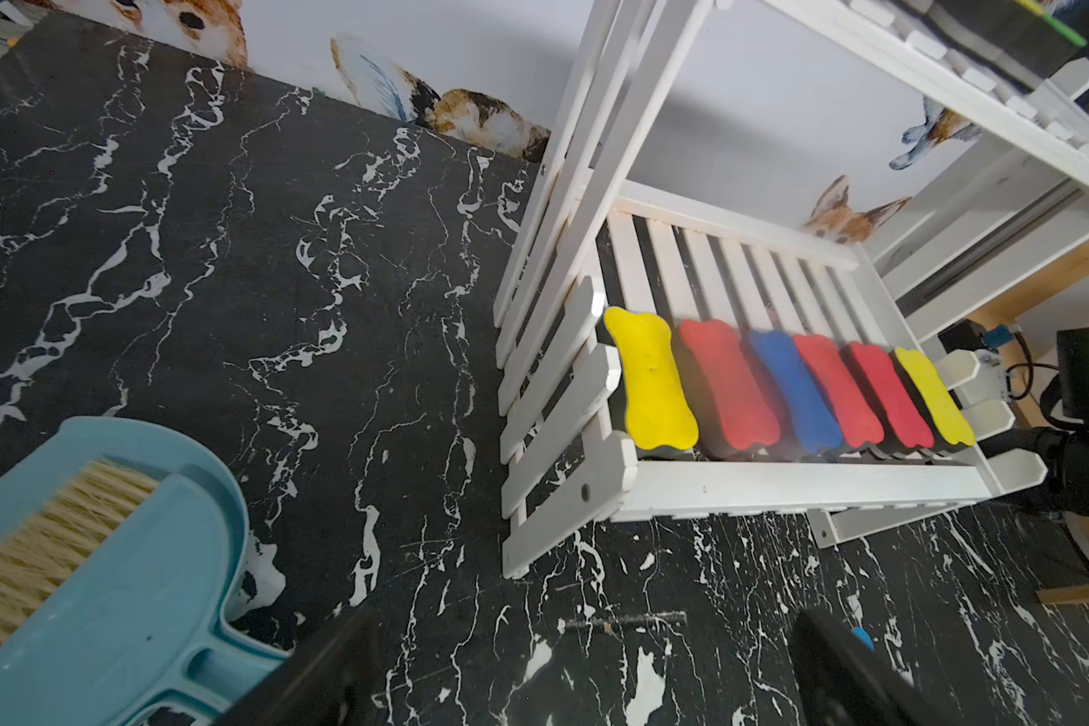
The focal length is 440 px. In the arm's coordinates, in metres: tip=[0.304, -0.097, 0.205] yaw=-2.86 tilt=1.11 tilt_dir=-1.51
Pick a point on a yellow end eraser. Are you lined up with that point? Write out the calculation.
Yellow end eraser: pixel (654, 379)
Spot straight below the gripper: (450, 673)
Gap right in the image ~ 0.053 m
Gap up in the image ~ 0.104 m
Image right, in the arm's axes = (cos(yaw), sin(yaw)) = (cos(-2.86), sin(-2.86)) = (-0.961, -0.278)
Image up, in the arm's axes = (-sin(yaw), cos(yaw)) = (0.278, -0.961)
Move = gap right * image right + gap up * image up = 0.053 * (-0.961, -0.278) + 0.104 * (0.278, -0.961) = (-0.022, -0.115) m
New position = tip + move = (0.304, -0.097) + (-0.022, -0.115) = (0.282, -0.212) m
Length of the move = sqrt((-0.022)**2 + (-0.115)**2) = 0.117 m
Lined up (within 0.02 m)? 0.117 >= 0.02, so no
